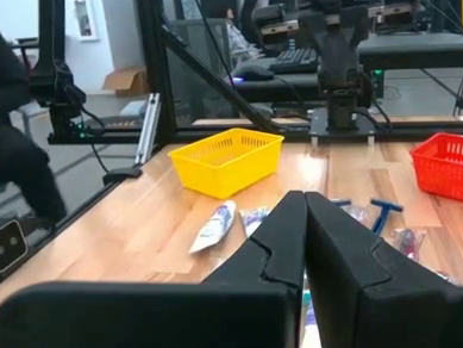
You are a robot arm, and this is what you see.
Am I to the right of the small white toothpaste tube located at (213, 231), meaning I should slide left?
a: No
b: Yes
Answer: b: Yes
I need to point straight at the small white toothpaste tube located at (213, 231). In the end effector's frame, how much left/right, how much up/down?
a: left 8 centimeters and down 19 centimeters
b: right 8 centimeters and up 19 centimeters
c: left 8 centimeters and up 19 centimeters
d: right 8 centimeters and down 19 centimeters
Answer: a: left 8 centimeters and down 19 centimeters
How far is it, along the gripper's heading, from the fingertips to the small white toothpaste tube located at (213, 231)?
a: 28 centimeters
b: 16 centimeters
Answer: a: 28 centimeters
